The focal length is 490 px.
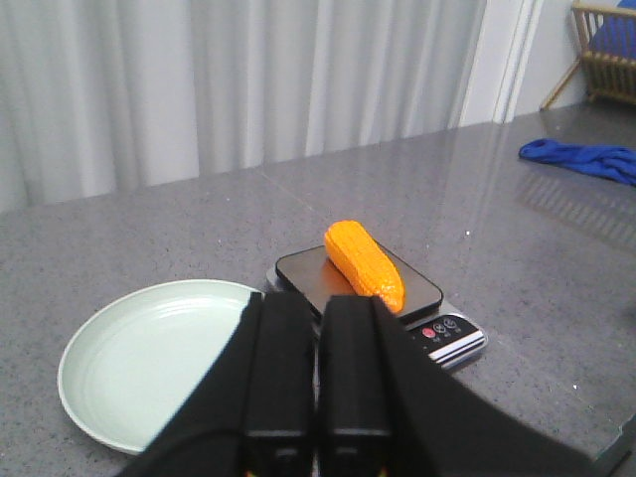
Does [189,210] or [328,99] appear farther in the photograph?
[328,99]

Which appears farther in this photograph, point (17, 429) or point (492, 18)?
point (492, 18)

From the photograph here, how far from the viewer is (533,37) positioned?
1105 mm

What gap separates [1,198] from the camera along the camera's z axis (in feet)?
2.18

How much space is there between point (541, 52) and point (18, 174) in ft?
3.74

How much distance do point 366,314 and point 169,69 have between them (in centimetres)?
68.6

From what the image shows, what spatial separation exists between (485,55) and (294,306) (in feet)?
3.66

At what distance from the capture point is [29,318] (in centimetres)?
47.8

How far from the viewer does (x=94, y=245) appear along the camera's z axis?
605 mm

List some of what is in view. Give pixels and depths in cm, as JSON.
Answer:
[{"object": "plate", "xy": [130, 353], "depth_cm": 43.3}, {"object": "wooden crate", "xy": [605, 45], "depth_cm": 125.3}, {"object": "blue cloth", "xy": [582, 159], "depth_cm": 93.9}, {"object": "scale", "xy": [444, 336], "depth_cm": 45.8}, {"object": "corn", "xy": [366, 263], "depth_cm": 46.8}]

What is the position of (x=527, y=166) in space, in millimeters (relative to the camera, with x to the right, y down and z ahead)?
(397, -95, 935)

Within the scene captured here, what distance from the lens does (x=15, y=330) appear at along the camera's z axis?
1.515 feet

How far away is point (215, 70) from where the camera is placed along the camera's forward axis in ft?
2.54

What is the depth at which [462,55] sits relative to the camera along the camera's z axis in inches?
41.93

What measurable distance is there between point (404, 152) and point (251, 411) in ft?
3.03

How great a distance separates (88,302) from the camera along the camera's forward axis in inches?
19.88

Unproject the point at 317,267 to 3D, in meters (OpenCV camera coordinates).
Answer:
(-0.001, 0.055, 0.520)

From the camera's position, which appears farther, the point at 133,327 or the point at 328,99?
the point at 328,99
